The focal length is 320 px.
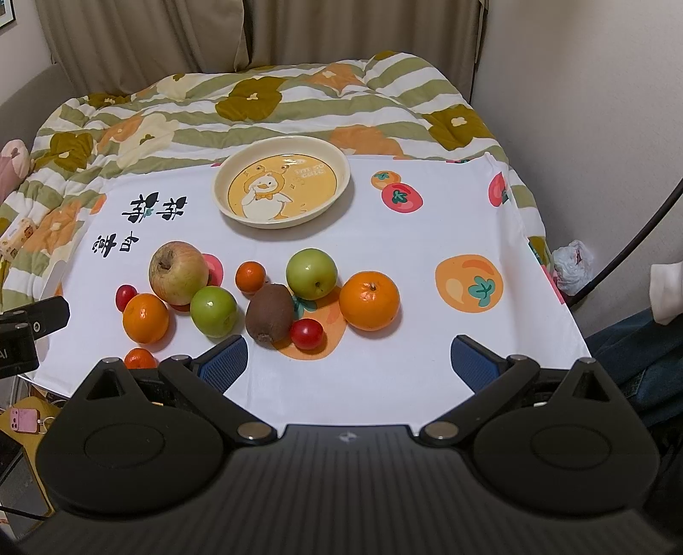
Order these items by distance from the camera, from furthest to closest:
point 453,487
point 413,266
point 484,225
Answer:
point 484,225 → point 413,266 → point 453,487

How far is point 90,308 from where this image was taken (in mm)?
331

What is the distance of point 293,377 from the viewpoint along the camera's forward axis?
29.7cm

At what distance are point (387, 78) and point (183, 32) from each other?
0.952 meters

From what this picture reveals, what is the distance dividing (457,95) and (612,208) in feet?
2.113

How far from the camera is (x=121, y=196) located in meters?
0.462

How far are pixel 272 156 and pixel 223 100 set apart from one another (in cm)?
71.2

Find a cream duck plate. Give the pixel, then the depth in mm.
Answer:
(282, 188), 448 mm

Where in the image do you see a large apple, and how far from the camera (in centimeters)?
(178, 271), 30.2 centimeters

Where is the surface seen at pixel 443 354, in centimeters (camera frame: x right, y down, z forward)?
(10.1, 9.4, 31.1)

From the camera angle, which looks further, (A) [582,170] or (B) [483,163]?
(A) [582,170]

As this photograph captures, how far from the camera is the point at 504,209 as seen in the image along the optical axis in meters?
0.391

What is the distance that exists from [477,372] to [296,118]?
931 millimetres

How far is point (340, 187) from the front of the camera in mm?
407

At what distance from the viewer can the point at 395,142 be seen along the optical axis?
0.798 m

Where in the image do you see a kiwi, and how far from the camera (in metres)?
[270,312], 0.303 metres

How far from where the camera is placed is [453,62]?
1218 millimetres

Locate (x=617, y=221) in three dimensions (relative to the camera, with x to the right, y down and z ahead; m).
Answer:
(0.673, -0.106, 0.569)

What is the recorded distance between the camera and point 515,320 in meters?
0.321

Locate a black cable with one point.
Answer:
(632, 248)

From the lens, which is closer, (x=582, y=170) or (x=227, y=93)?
(x=582, y=170)
